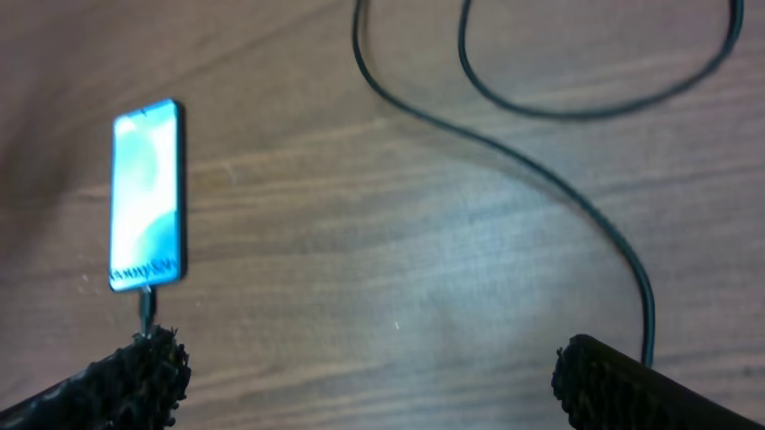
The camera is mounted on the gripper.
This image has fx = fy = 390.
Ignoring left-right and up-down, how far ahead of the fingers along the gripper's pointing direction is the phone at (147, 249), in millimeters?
200 mm in the pointing direction.
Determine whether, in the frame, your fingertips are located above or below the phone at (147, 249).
In the frame, the fingertips are below the phone at (147, 249).
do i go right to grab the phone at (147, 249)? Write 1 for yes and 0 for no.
0
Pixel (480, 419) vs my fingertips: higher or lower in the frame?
In the frame, pixel (480, 419) appears lower than the fingertips.
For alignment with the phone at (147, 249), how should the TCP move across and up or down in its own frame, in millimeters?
Move the gripper 190 mm left and 86 mm down.
